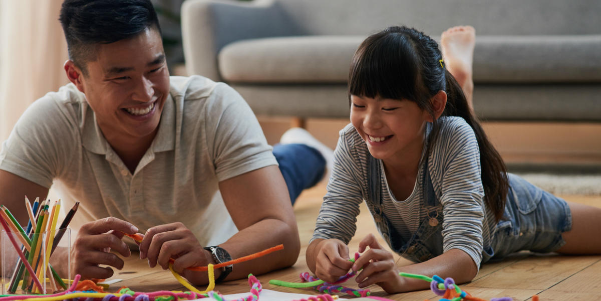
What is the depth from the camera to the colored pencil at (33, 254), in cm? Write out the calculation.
Edges: (45, 204), (40, 292)
Real size across the view ≈ 13.6 cm
Apparent size = √((45 − 40)² + (292 − 204)²) = 88 px
Focal length ≈ 1330 px
Depth = focal length × real size ÷ apparent size = 1330 × 13.6 ÷ 88 = 205.5 cm
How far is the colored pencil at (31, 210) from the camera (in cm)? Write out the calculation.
Edges: (26, 195), (33, 228)
Real size across the view ≈ 5.1 cm
Apparent size = √((33 − 26)² + (228 − 195)²) = 34 px
Depth = focal length × real size ÷ apparent size = 1330 × 5.1 ÷ 34 = 199.5 cm
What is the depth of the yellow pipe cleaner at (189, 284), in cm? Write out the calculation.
Edges: (169, 269), (214, 270)
Real size across the view ≈ 7.3 cm
Apparent size = √((214 − 169)² + (270 − 269)²) = 45 px
Depth = focal length × real size ÷ apparent size = 1330 × 7.3 ÷ 45 = 215.8 cm
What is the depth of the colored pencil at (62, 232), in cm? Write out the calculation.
Edges: (79, 202), (50, 255)
Real size across the view ≈ 9.5 cm
Apparent size = √((79 − 50)² + (255 − 202)²) = 60 px
Depth = focal length × real size ÷ apparent size = 1330 × 9.5 ÷ 60 = 210.6 cm
